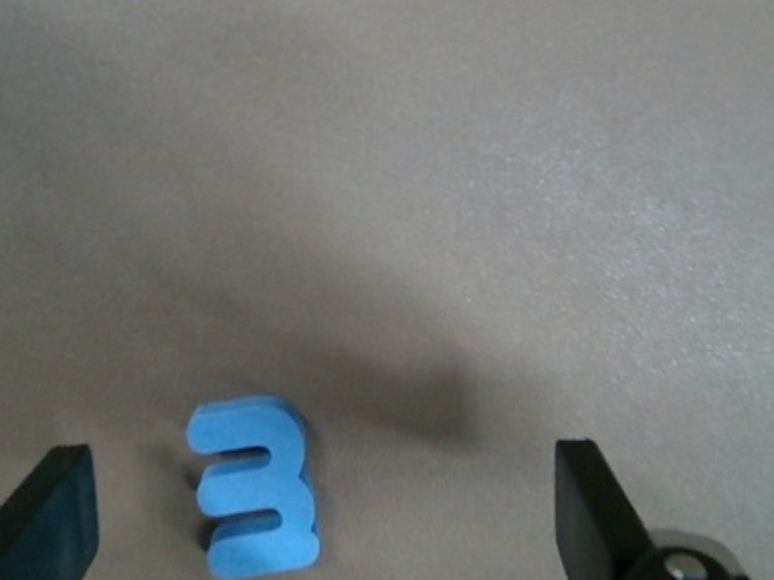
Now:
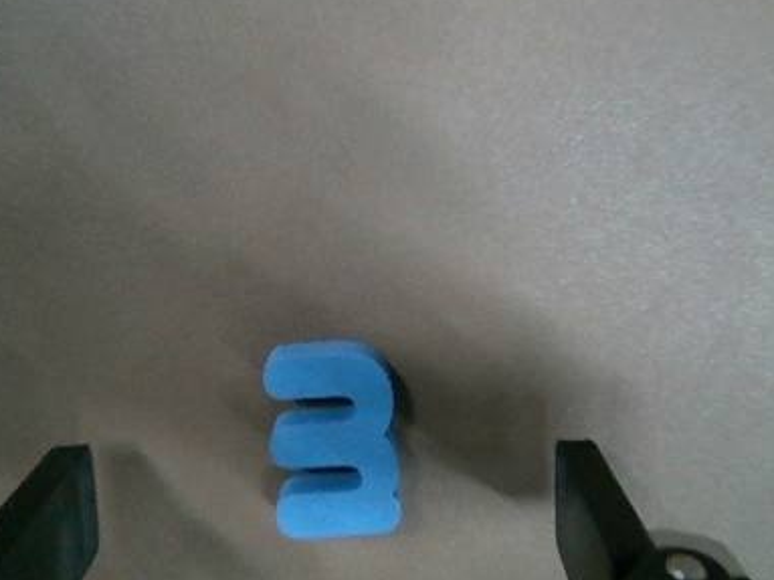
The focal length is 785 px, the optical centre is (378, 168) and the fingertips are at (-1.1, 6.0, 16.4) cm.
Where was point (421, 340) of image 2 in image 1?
[335, 374]
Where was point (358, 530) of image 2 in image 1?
[283, 566]
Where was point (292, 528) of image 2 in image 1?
[223, 571]
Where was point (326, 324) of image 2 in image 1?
[242, 375]
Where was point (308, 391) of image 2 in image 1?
[228, 443]
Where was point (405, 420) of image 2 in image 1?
[317, 461]
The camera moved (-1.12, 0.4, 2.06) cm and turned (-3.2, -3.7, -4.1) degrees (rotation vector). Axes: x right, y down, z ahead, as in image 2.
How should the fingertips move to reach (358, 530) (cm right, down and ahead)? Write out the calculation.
Match in image 1: (283, 566)
Lens distortion: small
Corrected for the turn = (283, 566) rotated by (3.2, 3.7, 4.1) degrees = (310, 504)
Parallax in x = 310 - 358 = -48 px
Pixels from centre = 310 - 378 = -68 px
Depth = (focal length · move right - pixels from centre · move ahead) / parallax = (785 · (-1.12) - (-68) · 2.06) / (-48) = (-879.2 - (-140.08)) / (-48) = -739.12 / (-48) = 15.4 cm
Right of the camera = (x - centre x) · depth / focal length = (358 - 378) · 15.4 / 785 = -0.4 cm
Down from the camera = (y - centre y) · depth / focal length = (530 - 168) · 15.4 / 785 = 7.1 cm
From the fingertips = (right, down, depth) - fingertips = (-0.4, 7.1, 15.4) - (-1.1, 6.0, 16.4) = (0.7, 1.1, -1.0) cm
Would closing now pinch that exact spot? maybe
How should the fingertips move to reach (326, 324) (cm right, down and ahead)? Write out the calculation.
Match in image 1: (242, 375)
Lens distortion: small
Corrected for the turn = (242, 375) rotated by (3.2, 3.7, 4.1) degrees = (283, 319)
Parallax in x = 283 - 326 = -43 px
Pixels from centre = 283 - 378 = -95 px
Depth = (focal length · move right - pixels from centre · move ahead) / parallax = (785 · (-1.12) - (-95) · 2.06) / (-43) = (-879.2 - (-195.7)) / (-43) = -683.5 / (-43) = 15.9 cm
Right of the camera = (x - centre x) · depth / focal length = (326 - 378) · 15.9 / 785 = -1.1 cm
Down from the camera = (y - centre y) · depth / focal length = (324 - 168) · 15.9 / 785 = 3.2 cm
From the fingertips = (right, down, depth) - fingertips = (-1.1, 3.2, 15.9) - (-1.1, 6.0, 16.4) = (0.0, -2.8, -0.5) cm
Would closing now pinch that exact spot? no
